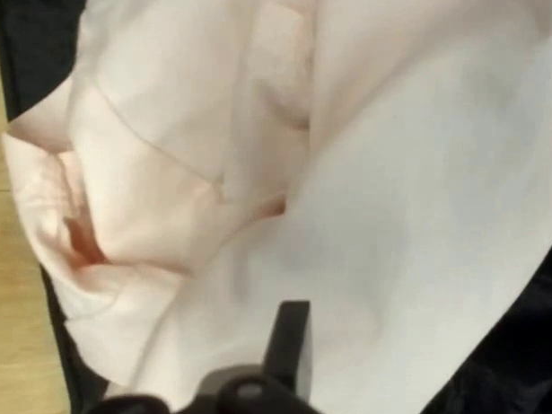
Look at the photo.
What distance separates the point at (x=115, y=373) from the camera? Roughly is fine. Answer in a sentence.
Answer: The point at (x=115, y=373) lies at roughly 23 cm from the camera.
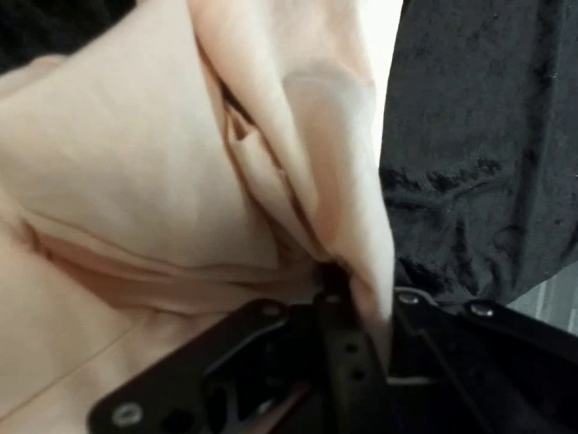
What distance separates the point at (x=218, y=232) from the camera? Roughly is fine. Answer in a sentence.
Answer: The point at (x=218, y=232) lies at roughly 14 cm from the camera.
